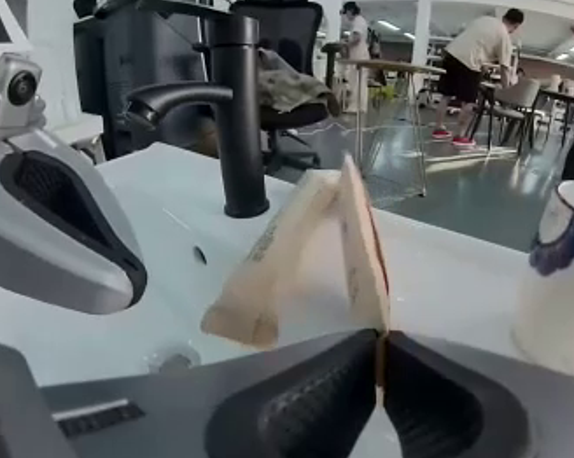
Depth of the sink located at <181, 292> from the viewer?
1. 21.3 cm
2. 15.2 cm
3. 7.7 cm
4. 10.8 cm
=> 1
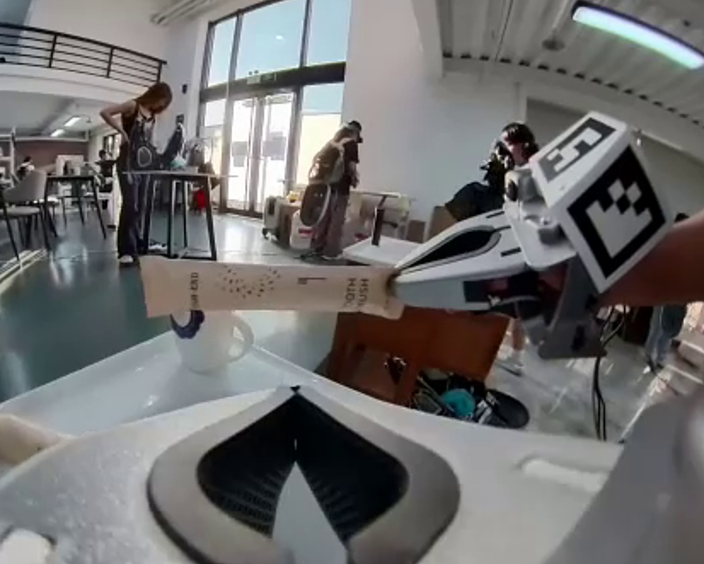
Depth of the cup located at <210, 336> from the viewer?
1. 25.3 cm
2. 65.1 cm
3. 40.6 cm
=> 1
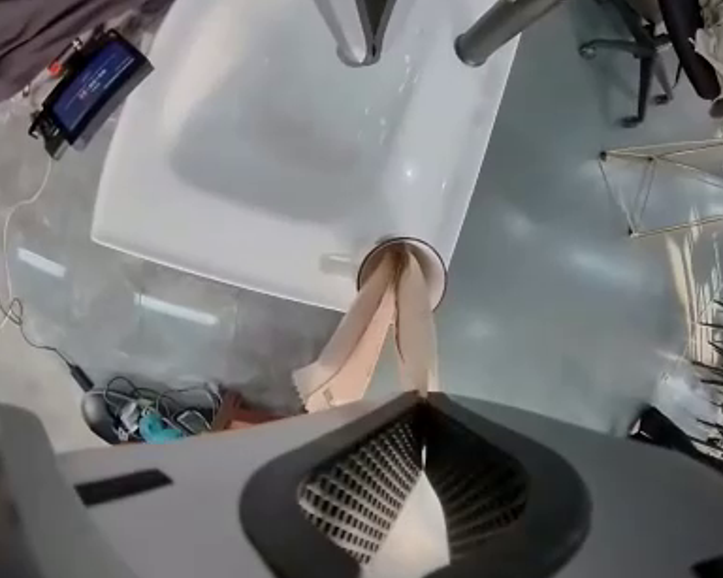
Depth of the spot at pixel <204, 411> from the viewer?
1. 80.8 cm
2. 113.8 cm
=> 2
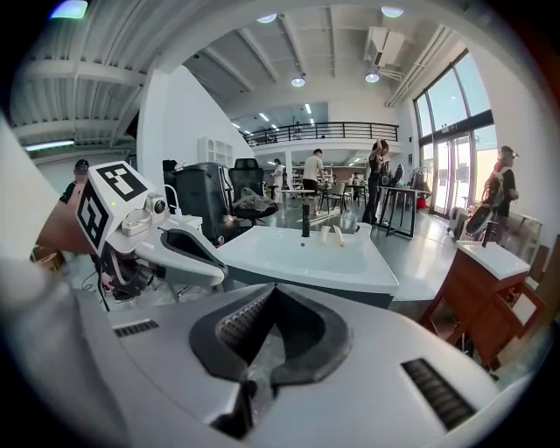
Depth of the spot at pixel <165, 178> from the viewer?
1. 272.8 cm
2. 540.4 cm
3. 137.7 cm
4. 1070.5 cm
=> 3
